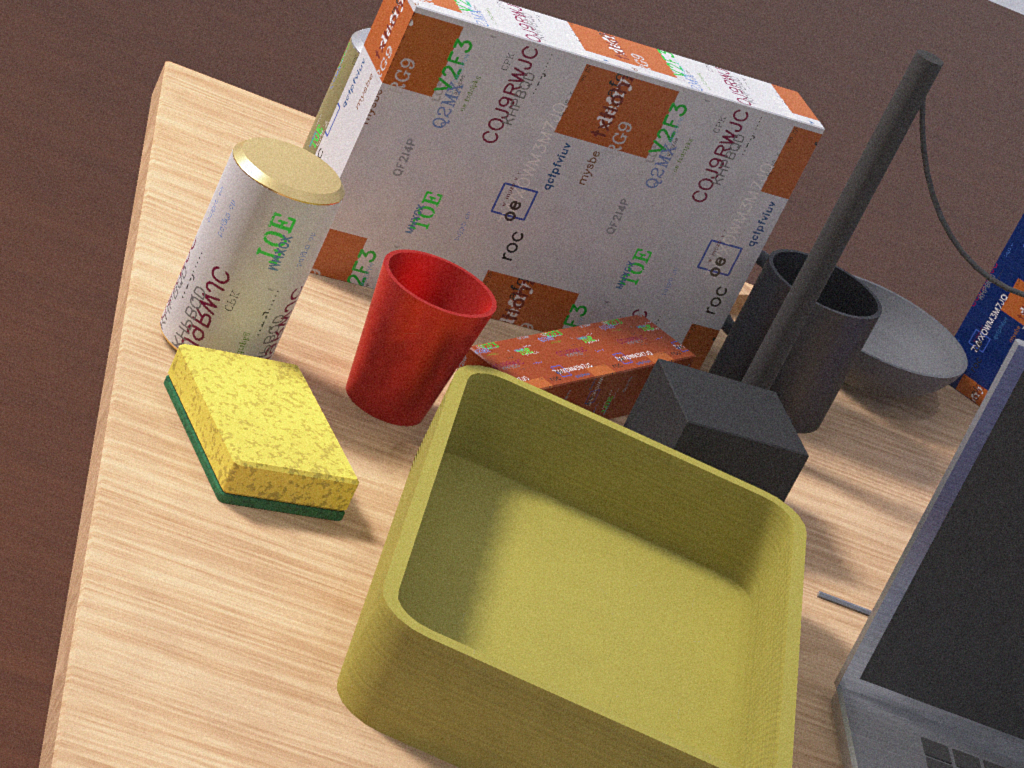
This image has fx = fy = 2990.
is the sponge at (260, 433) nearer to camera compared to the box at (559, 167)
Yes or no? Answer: Yes.
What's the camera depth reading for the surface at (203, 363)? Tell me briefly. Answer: Close to 1.61 meters.
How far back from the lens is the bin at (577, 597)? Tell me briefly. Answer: Around 1.61 meters.
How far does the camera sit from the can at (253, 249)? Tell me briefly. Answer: Estimated at 1.63 meters.
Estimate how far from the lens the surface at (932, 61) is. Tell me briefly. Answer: Roughly 1.77 meters from the viewpoint.
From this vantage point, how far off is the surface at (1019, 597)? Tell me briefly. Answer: Approximately 1.62 meters.
